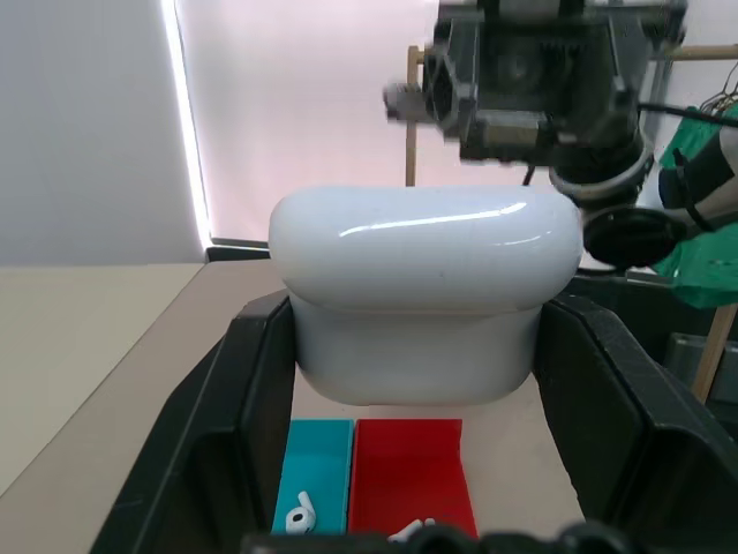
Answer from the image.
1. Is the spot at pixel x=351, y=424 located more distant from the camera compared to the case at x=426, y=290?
Yes
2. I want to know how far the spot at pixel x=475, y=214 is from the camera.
7.6 centimetres or so.
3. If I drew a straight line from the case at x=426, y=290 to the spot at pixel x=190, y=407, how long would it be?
Somewhere around 4.0 centimetres.
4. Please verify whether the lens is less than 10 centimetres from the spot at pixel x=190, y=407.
Yes
